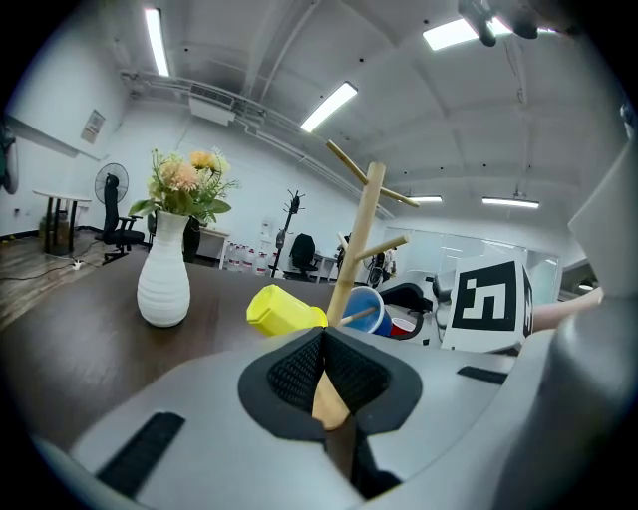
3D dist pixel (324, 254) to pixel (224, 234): 2.60 m
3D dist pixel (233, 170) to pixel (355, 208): 3.44 m
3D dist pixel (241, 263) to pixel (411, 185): 5.04 m
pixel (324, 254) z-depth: 4.11 m
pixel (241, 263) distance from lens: 2.75 m
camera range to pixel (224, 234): 2.08 m
